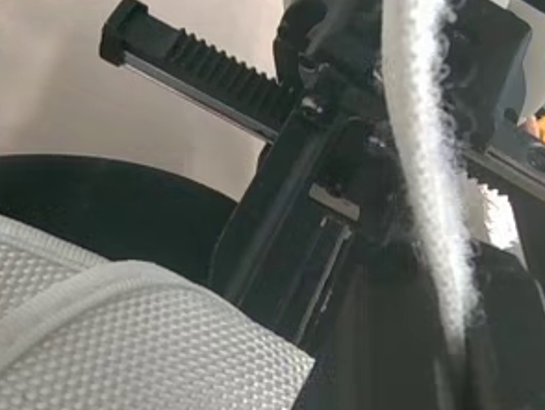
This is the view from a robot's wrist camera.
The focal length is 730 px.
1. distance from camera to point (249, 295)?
12.7 centimeters.
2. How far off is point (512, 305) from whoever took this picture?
6.6 centimeters.
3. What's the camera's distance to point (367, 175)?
13.5 centimeters.
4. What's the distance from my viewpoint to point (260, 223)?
13.1 centimeters.
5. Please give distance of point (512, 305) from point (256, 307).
6.6 centimeters.
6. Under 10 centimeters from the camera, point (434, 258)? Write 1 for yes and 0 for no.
1
